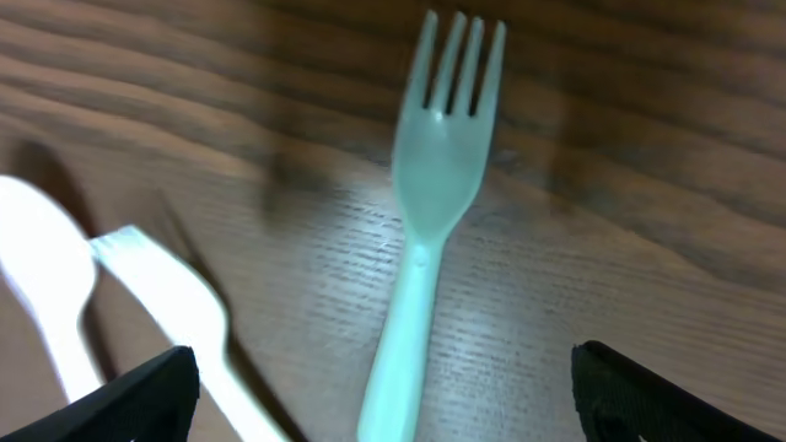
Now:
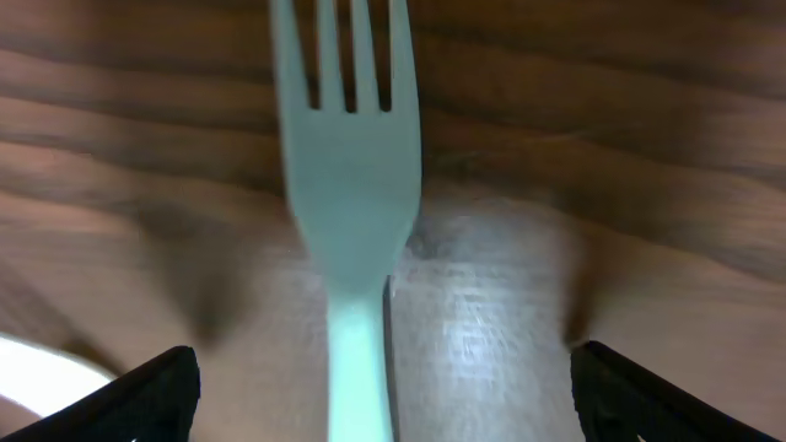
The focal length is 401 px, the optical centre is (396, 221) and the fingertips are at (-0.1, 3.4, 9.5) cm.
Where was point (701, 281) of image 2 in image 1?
[669, 272]
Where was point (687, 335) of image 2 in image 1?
[656, 316]
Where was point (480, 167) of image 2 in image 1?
[524, 165]
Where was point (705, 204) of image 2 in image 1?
[678, 213]
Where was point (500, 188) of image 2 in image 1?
[535, 182]
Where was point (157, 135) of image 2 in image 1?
[305, 112]
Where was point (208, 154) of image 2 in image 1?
[338, 130]
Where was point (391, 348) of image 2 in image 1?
[437, 293]
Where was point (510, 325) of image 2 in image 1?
[526, 291]
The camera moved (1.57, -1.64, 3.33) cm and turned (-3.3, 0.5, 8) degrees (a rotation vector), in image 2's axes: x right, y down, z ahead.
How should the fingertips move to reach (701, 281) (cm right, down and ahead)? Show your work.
Same point in image 1: (669, 272)
Lens distortion: small
Without the rotation = (669, 272) rotated by (3.3, -0.5, -8) degrees = (666, 211)
Parallax in y = 211 − 281 = -70 px
Pixels from centre = 211 − 221 = -10 px
Depth = (focal length × move down − pixels from centre × move ahead) / parallax = (401 × (-1.64) − (-10) × 3.33) / (-70) = (-657.64 − (-33.3)) / (-70) = -624.34 / (-70) = 8.9 cm
Right of the camera = (x − centre x) × depth / focal length = (701 − 396) × 8.9 / 401 = 6.8 cm
Down from the camera = (y − centre y) × depth / focal length = (281 − 221) × 8.9 / 401 = 1.3 cm
Offset = (right, down, depth) − fingertips = (6.8, 1.3, 8.9) − (-0.1, 3.4, 9.5) = (6.9, -2.1, -0.6) cm
If I closed now, would that point be between the fingertips? no
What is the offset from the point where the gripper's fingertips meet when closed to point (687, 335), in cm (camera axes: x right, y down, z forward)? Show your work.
Same point in image 1: (656, 316)
Lens distortion: small
Without the rotation = (656, 316) rotated by (3.3, -0.5, -8) degrees = (658, 255)
Parallax in y = 255 − 335 = -80 px
Pixels from centre = 255 − 221 = 34 px
Depth = (focal length × move down − pixels from centre × move ahead) / parallax = (401 × (-1.64) − 34 × 3.33) / (-80) = (-657.64 − 113.22) / (-80) = -770.86 / (-80) = 9.6 cm
Right of the camera = (x − centre x) × depth / focal length = (687 − 396) × 9.6 / 401 = 7.0 cm
Down from the camera = (y − centre y) × depth / focal length = (335 − 221) × 9.6 / 401 = 2.7 cm
Offset = (right, down, depth) − fingertips = (7.0, 2.7, 9.6) − (-0.1, 3.4, 9.5) = (7.1, -0.7, 0.1) cm
If I closed now, would that point be between the fingertips? no
